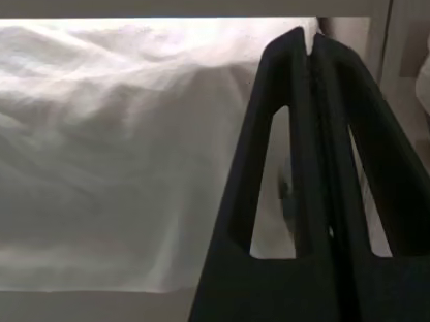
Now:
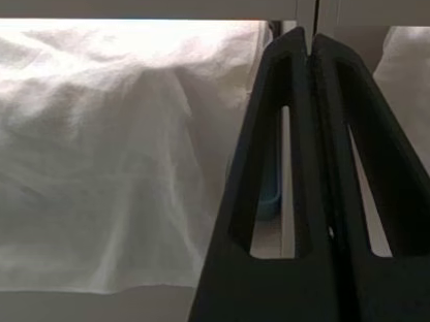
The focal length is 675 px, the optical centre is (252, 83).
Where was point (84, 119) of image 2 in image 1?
[139, 119]
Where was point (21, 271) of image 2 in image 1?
[75, 272]
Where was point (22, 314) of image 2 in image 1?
[72, 314]
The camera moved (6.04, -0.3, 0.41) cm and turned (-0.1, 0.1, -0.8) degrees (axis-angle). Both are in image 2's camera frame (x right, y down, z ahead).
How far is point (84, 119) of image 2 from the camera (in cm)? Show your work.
Same point in image 1: (139, 119)
Lens distortion: small
Corrected for the turn = (139, 119) rotated by (0.1, -0.1, 0.8) degrees = (137, 116)
Parallax in x = 137 - 84 = 53 px
Pixels from centre = 137 - 252 = -115 px
Depth = (focal length · move right - pixels from centre · move ahead) / parallax = (675 · 6.04 - (-115) · 0.41) / 53 = (4077 - (-47.15)) / 53 = 4124.15 / 53 = 77.8 cm
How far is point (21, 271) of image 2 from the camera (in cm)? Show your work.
Same point in image 1: (75, 272)
Lens distortion: small
Corrected for the turn = (75, 272) rotated by (0.1, -0.1, 0.8) degrees = (71, 268)
Parallax in x = 71 - 21 = 50 px
Pixels from centre = 71 - 252 = -181 px
Depth = (focal length · move right - pixels from centre · move ahead) / parallax = (675 · 6.04 - (-181) · 0.41) / 50 = (4077 - (-74.21)) / 50 = 4151.21 / 50 = 83.0 cm
